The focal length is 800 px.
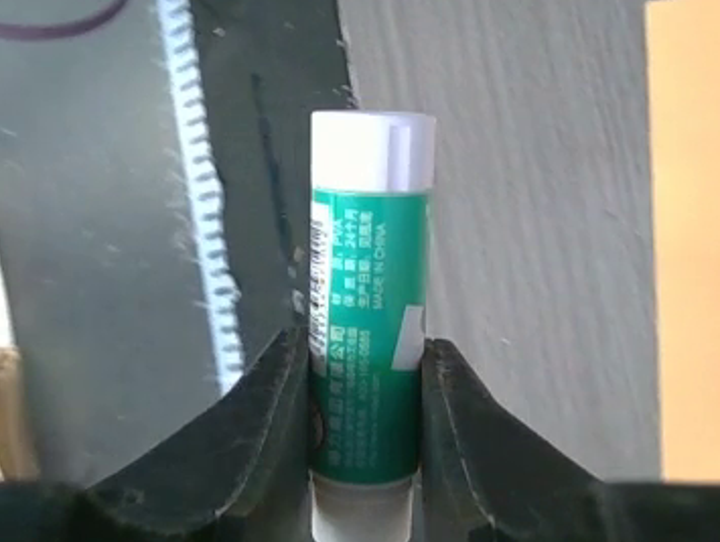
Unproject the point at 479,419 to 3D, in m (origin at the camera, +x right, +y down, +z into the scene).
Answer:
(0.015, 0.019, 0.101)

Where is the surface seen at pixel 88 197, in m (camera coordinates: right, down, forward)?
(-0.179, -0.048, 0.526)

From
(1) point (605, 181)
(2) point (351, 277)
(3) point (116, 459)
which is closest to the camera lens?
(2) point (351, 277)

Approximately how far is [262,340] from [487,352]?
0.453ft

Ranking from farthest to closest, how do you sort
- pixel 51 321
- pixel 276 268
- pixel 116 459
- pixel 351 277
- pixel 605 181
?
pixel 51 321 → pixel 116 459 → pixel 276 268 → pixel 605 181 → pixel 351 277

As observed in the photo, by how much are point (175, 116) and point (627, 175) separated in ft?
0.89

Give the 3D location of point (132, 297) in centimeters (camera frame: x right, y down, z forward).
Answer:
(-14.3, 1.7, 50.5)

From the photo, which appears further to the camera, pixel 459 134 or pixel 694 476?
pixel 459 134

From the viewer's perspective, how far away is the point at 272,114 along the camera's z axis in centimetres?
42.2

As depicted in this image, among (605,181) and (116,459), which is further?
(116,459)

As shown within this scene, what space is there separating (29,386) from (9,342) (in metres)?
0.04

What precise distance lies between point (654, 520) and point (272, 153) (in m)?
0.40

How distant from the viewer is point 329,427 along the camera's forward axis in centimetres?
12.8

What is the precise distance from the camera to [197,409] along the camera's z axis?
0.48 metres

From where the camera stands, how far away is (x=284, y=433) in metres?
0.10

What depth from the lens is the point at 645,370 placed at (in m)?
0.31

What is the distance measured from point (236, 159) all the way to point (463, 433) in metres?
0.36

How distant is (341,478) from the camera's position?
0.13m

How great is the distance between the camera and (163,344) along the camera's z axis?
491 millimetres

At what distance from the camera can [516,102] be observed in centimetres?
33.8

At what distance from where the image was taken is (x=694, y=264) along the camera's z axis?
0.976ft

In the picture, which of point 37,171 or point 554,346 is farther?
point 37,171

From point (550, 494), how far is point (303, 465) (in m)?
0.06
